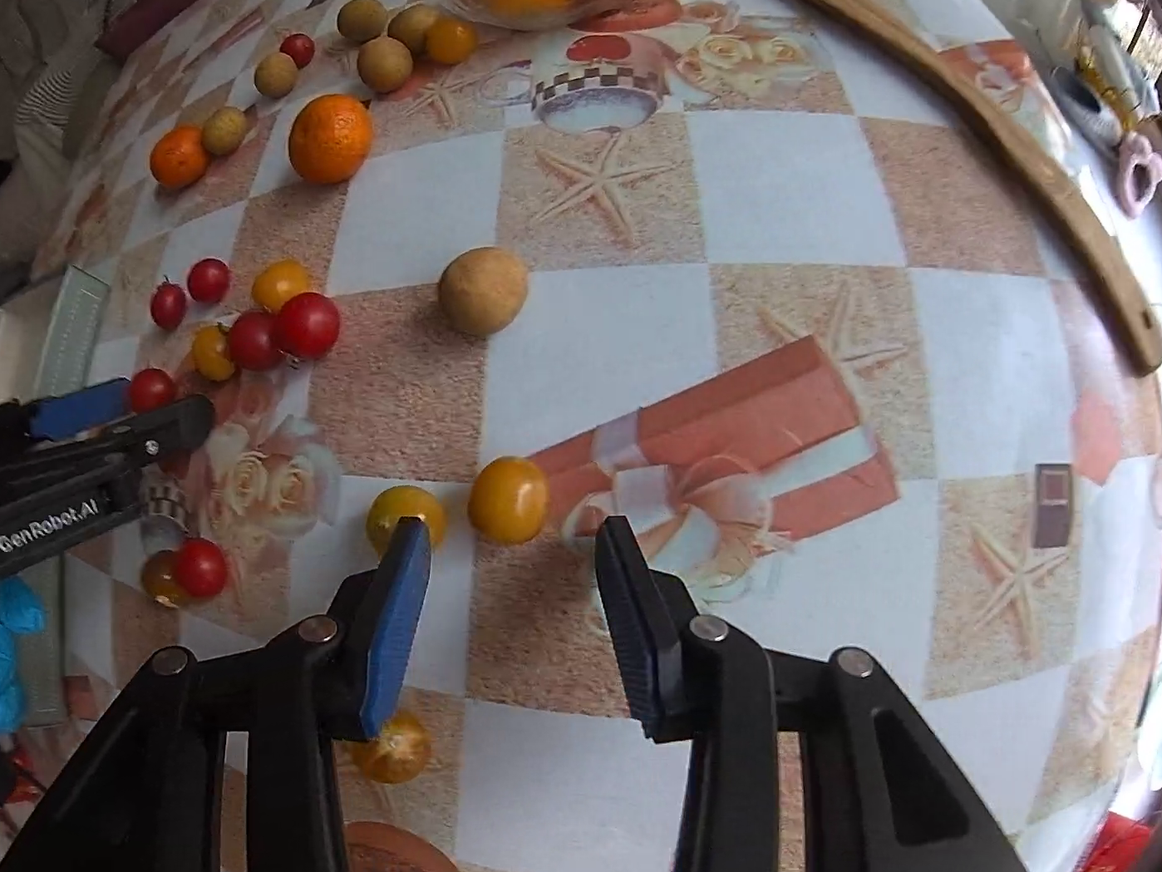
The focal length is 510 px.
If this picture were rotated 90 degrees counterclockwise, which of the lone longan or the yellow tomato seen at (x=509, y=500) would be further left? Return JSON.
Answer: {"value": "the lone longan"}
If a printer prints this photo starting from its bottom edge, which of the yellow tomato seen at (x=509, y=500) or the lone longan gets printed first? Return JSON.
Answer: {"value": "the yellow tomato"}
